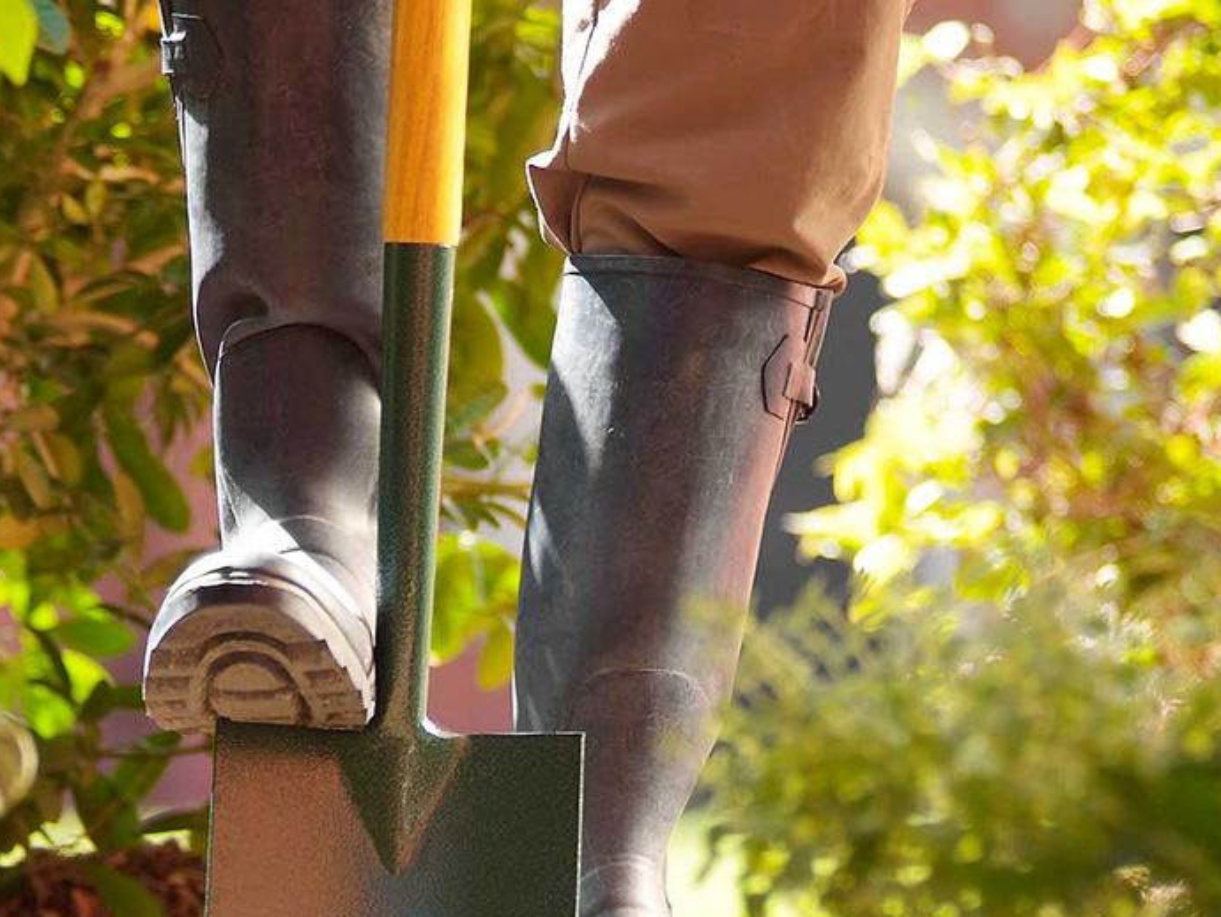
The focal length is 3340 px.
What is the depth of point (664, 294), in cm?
169.1
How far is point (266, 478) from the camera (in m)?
1.71
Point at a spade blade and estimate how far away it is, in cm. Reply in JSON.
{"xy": [395, 901], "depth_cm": 166.5}
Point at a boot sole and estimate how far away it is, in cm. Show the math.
Location: (253, 662)
Endpoints: (151, 654), (368, 675)
Span in the image = √((368 − 151)² + (675 − 654)²) = 218 px
Actual span ≈ 10.6 cm
Depth = focal length × actual span / span in the image = 3340 × 10.6 / 218 = 162.4 cm
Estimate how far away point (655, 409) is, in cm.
169.4
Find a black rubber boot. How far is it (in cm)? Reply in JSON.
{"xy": [657, 604], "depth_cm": 169.4}
